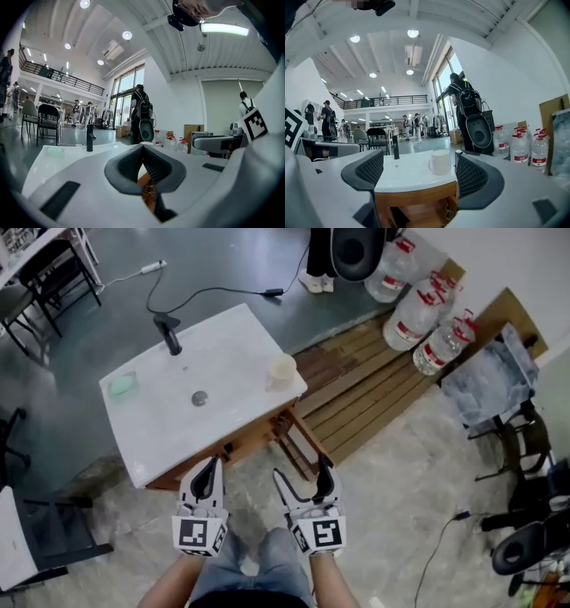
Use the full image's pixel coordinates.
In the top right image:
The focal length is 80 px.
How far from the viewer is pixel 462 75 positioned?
9.867ft

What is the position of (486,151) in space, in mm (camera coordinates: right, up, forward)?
(1022, -632, 1163)

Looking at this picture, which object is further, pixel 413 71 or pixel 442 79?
pixel 413 71

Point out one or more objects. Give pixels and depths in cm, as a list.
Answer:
- mug (440,161): 30.2 cm
- sink (407,178): 29.2 cm

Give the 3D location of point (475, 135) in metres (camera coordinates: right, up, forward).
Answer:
(0.672, -0.299, 1.019)

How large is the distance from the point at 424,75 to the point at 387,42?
3398 millimetres

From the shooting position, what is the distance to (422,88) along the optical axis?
6798 millimetres

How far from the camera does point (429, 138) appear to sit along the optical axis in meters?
5.028

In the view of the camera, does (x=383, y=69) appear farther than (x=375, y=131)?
Yes

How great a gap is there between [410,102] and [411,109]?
63.6cm

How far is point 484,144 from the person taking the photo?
888 millimetres

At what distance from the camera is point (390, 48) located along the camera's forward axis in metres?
3.692

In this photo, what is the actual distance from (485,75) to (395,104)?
5.906 m

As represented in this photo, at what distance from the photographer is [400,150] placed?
260.1cm

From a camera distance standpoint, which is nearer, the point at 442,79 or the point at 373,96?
the point at 442,79

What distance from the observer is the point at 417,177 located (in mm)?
299

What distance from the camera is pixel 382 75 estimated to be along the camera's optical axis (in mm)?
5567

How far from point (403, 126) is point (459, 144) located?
3.738 metres
